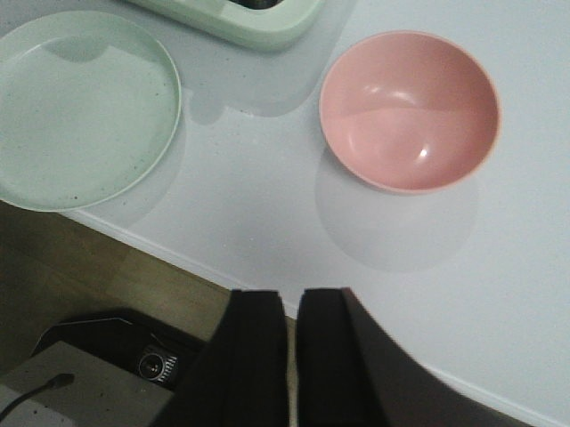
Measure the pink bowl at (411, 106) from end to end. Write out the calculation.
Physical span ≈ 13.6 cm
Edge pixels: (320, 112), (498, 112)
Span in the image = 498 - 320 = 178 px
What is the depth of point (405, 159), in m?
0.36
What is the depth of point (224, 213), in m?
0.37
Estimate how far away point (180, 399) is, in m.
0.07
